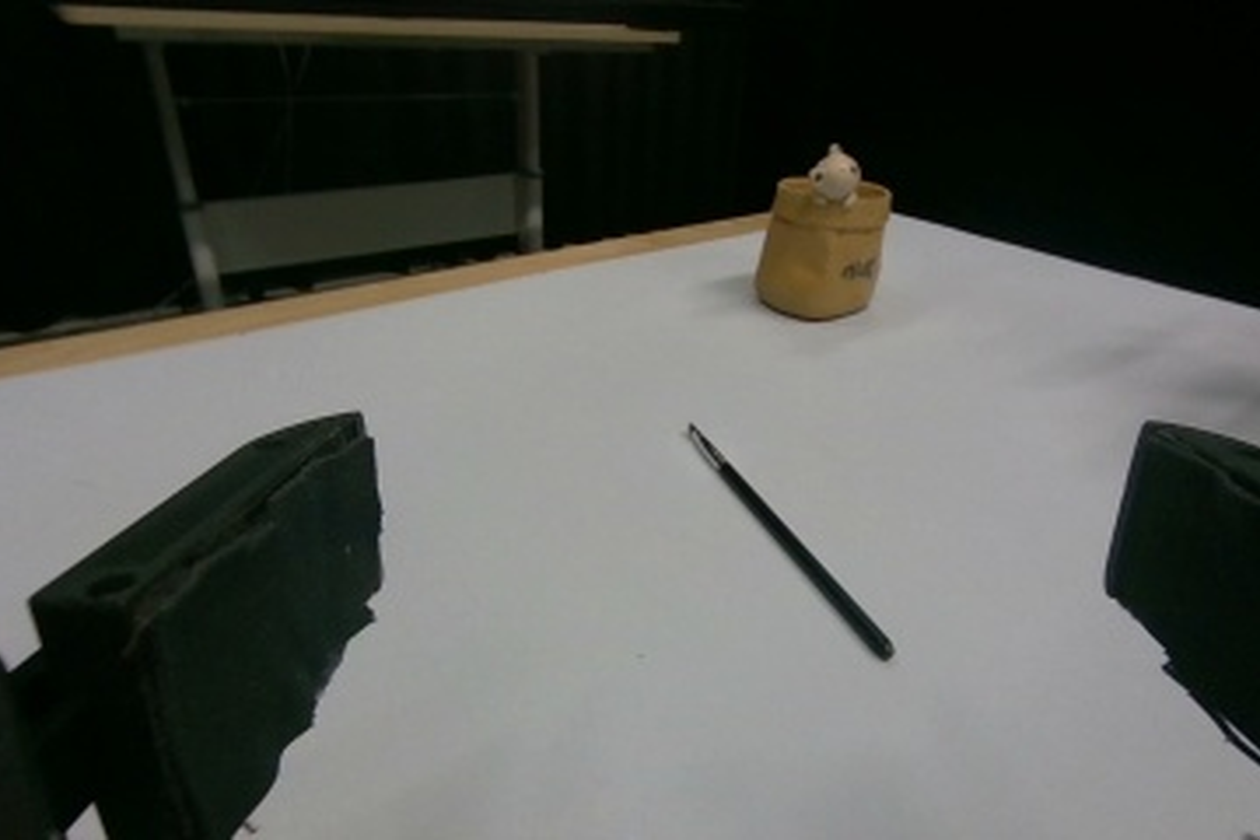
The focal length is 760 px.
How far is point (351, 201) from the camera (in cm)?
166.7
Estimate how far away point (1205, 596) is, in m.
0.077
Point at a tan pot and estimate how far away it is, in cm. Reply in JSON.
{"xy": [824, 236], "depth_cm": 46.5}
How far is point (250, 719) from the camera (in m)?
0.066
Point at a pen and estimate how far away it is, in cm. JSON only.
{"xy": [834, 593], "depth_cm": 25.7}
